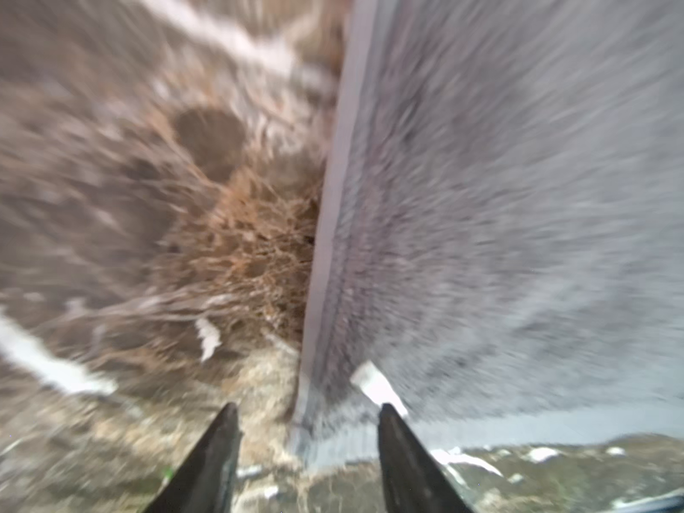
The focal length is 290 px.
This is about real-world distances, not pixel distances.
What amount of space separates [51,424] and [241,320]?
0.257ft

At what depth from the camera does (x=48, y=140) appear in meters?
0.06

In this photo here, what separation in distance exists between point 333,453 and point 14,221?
0.457 feet

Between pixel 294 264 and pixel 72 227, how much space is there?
59 mm

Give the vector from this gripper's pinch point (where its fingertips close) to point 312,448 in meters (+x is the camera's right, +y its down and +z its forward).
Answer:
(-0.001, 0.029, 0.034)

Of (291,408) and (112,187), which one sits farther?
(291,408)

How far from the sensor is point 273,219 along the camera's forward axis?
0.255ft

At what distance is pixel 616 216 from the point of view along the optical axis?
9.3cm

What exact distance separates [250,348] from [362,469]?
94 millimetres

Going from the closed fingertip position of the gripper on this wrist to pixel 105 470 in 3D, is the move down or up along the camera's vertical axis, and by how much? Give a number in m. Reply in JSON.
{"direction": "down", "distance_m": 0.030}

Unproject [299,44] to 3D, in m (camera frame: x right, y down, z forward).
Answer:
(-0.010, -0.044, 0.062)

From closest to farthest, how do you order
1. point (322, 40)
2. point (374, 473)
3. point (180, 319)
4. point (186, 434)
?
point (322, 40) < point (180, 319) < point (186, 434) < point (374, 473)

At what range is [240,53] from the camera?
60mm

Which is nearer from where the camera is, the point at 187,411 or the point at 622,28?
the point at 622,28

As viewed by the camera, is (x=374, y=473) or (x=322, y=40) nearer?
(x=322, y=40)

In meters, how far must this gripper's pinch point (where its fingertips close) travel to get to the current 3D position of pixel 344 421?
0.04

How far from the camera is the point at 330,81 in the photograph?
0.07 m

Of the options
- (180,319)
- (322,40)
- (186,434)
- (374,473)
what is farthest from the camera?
(374,473)

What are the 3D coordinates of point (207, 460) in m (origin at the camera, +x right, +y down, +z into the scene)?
(-0.033, 0.046, 0.066)

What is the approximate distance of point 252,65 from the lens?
0.202ft

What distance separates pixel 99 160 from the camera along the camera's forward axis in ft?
0.20

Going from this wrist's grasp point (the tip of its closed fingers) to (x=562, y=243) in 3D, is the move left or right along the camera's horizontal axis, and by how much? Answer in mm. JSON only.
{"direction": "right", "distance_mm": 77}

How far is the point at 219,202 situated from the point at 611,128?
102mm

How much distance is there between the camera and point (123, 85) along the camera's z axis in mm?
56

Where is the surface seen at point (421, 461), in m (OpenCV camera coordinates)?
(0.018, 0.045, 0.071)

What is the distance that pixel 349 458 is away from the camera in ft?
0.45

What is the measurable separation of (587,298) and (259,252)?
107 mm
